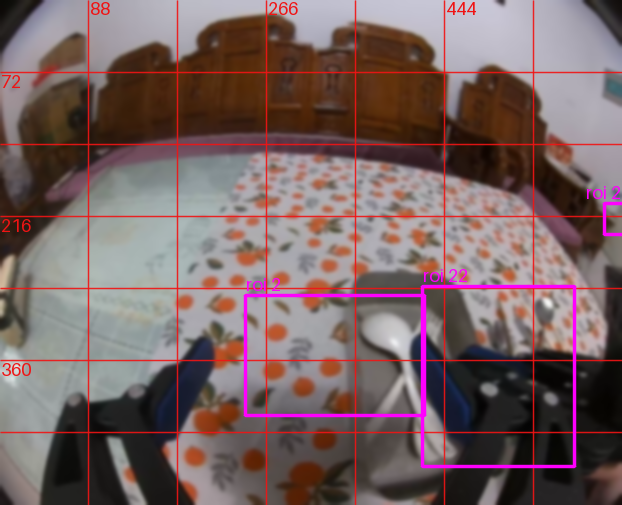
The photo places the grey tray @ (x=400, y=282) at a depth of 25.8 cm.
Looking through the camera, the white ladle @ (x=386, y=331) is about 22.8 cm away.
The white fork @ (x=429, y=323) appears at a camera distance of 25.3 cm.
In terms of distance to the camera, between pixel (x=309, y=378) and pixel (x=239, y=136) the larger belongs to pixel (x=239, y=136).
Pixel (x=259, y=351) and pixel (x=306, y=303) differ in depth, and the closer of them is pixel (x=259, y=351).
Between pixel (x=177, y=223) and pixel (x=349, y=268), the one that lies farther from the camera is pixel (x=177, y=223).
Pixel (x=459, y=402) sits 6.2 cm from the camera.
